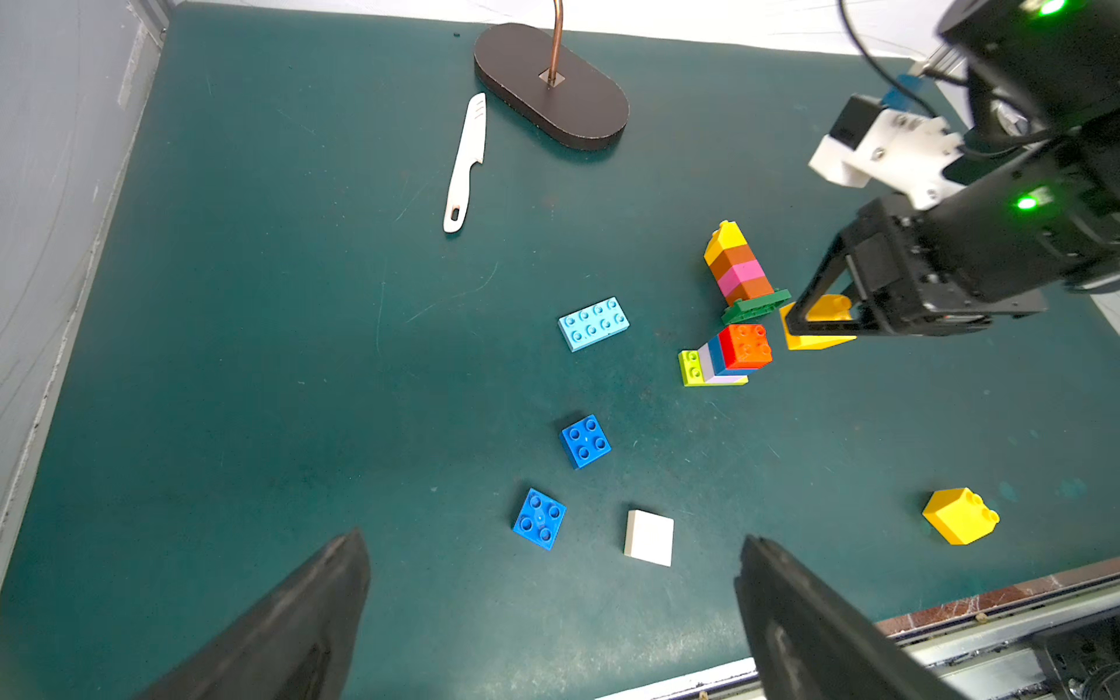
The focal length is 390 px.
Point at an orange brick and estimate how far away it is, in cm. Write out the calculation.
Pixel: (744, 346)
Edges: (722, 351), (766, 342)
Span in pixels = √((766 - 722)² + (351 - 342)²) = 45 px
Real span ≈ 3.8 cm
Distance = focal length · real span / span in pixels = 390 · 3.8 / 45 = 32.9 cm
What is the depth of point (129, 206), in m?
0.359
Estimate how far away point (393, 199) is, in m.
0.402
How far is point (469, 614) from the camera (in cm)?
28.0
